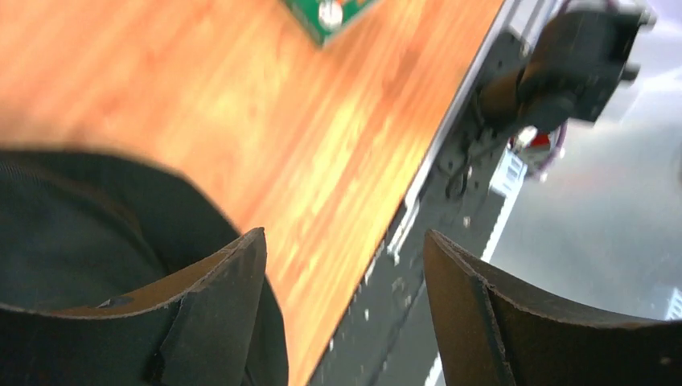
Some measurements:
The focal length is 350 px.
1. What's the range from the camera to point x=652, y=218?
[A] 0.511 m
[B] 0.287 m
A
2. Please tell me the depth of point x=636, y=229 as seen from the camera.
[A] 0.497 m
[B] 1.310 m
[C] 0.807 m
[D] 2.127 m
A
3. What is the true 3D distance from point x=652, y=218 to point x=375, y=54?
[A] 0.487 m
[B] 0.339 m
[C] 0.236 m
A
4. How far back from the lens is point x=495, y=73?
[A] 0.197 m
[B] 0.401 m
B
5. what is distance of point x=368, y=93 to the camera
[A] 0.687 m
[B] 0.353 m
[C] 1.335 m
B
6. What's the camera's distance to point x=375, y=54?
[A] 0.079 m
[B] 0.357 m
[C] 0.168 m
B
7. Tell me how far into the scene point x=336, y=132 sits, measured from the camera.
[A] 0.544 m
[B] 0.212 m
[C] 0.871 m
[D] 0.340 m
D
8. Find the depth of point x=546, y=32.
[A] 0.530 m
[B] 0.162 m
[C] 0.959 m
[D] 0.293 m
D
